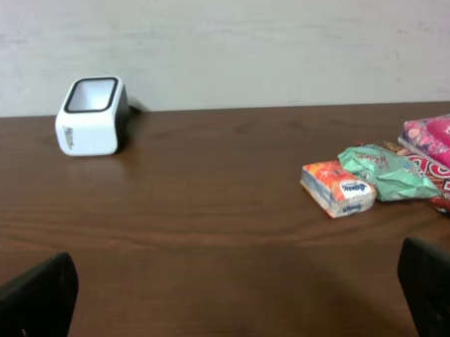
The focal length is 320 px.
approx. length of the orange pack:
8.1cm
estimated width of the orange pack:
5.0cm
real distance the green packet seen at x=385, y=172 to the orange pack seen at x=338, y=188:
5.7cm
